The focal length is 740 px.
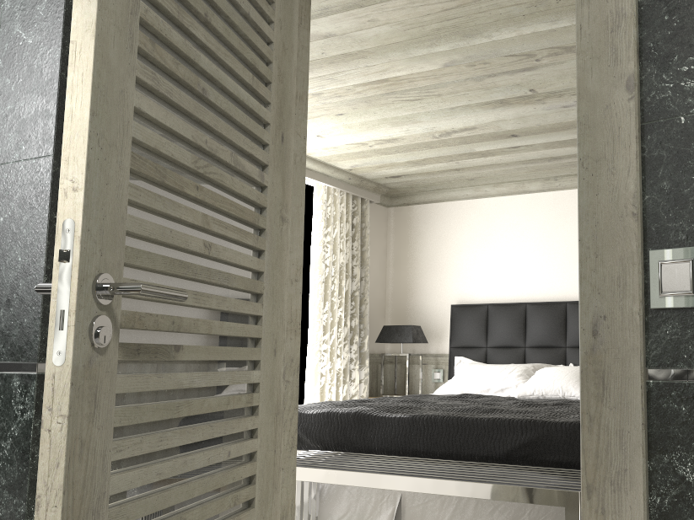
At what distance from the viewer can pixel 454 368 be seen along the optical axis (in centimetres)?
703

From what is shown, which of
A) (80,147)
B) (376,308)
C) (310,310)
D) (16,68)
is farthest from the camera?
(376,308)

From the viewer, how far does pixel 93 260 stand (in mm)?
1496

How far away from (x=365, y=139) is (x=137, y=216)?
168 inches

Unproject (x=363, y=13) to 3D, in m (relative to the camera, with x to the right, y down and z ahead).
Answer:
(0.09, -1.22, 3.70)

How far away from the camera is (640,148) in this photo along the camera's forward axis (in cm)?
158

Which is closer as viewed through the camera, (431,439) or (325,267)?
(431,439)

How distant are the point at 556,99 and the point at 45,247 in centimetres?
350

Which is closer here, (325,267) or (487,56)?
(487,56)

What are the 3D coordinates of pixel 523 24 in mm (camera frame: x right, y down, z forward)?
(891, -1202, 3667)

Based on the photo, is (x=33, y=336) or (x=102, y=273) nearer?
(x=102, y=273)

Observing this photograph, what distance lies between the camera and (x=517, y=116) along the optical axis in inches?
199

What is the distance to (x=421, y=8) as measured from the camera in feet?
11.8

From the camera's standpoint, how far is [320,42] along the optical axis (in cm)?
409

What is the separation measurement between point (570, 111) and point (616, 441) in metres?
3.77

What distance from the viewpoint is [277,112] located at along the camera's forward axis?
240 centimetres

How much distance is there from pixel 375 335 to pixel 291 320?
5136mm

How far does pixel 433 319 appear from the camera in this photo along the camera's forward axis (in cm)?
741

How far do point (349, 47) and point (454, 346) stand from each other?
12.3 ft

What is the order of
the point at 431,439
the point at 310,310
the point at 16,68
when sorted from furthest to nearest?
the point at 310,310 → the point at 431,439 → the point at 16,68

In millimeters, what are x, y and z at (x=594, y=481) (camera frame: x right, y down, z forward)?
(542, 491, 1556)

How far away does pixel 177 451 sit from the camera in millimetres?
1826

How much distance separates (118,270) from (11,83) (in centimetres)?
101
